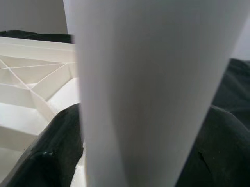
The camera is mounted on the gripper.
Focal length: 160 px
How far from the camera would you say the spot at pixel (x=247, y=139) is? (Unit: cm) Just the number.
5.8
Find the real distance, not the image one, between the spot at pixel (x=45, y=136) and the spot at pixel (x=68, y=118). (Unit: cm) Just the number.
1.2
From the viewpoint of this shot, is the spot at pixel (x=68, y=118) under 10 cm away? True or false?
True.
